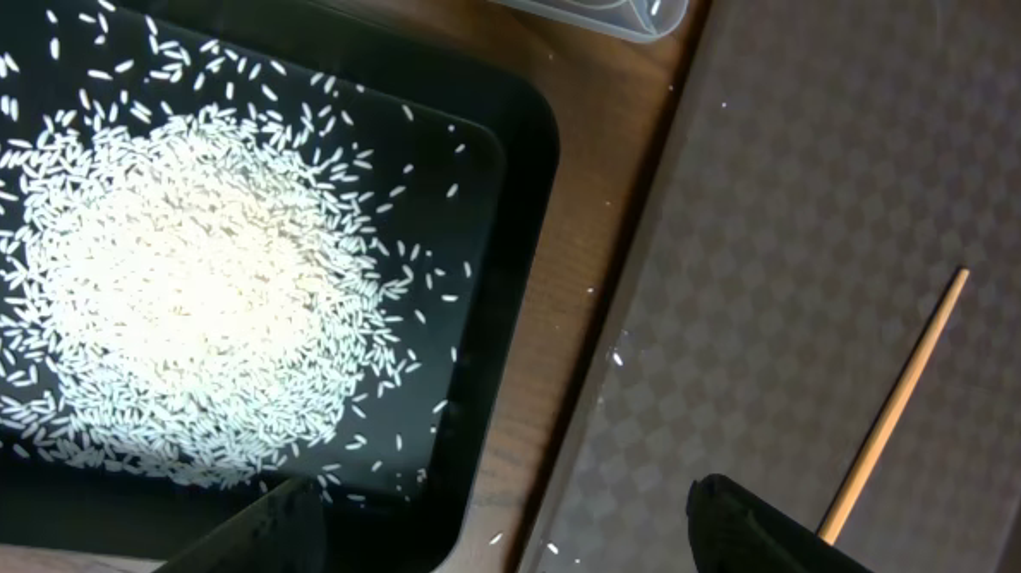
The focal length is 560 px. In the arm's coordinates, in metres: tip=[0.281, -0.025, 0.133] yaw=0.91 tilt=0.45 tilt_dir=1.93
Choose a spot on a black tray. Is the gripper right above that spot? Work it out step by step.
Black tray: at (26, 503)
Spot straight below the gripper: (416, 364)
Gap right in the picture ≈ -0.137 m
Gap up in the picture ≈ -0.045 m
Picture right, in the arm's axes = (cos(yaw), sin(yaw)) = (cos(0.91), sin(0.91)) = (0.614, 0.790)
Picture up, in the arm's axes = (-sin(yaw), cos(yaw)) = (-0.790, 0.614)
Move = gap right × picture right + gap up × picture up = -0.137 × (0.614, 0.790) + (-0.045) × (-0.790, 0.614) = (-0.049, -0.136) m
Goal = tip + move = (0.281, -0.025) + (-0.049, -0.136) = (0.232, -0.161) m
Distance to move = √((-0.049)² + (-0.136)²) = 0.145 m
Lined up (within 0.02 m)? 0.145 ≥ 0.02, so no
